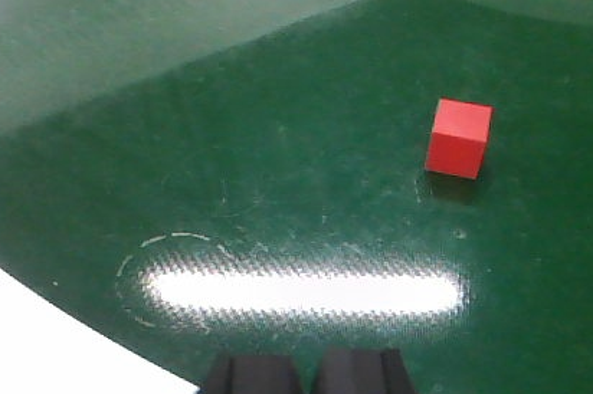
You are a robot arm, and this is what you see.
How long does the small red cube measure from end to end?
4.8 centimeters.

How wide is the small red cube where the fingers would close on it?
3.4 centimeters.

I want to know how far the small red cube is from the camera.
44.9 centimeters.

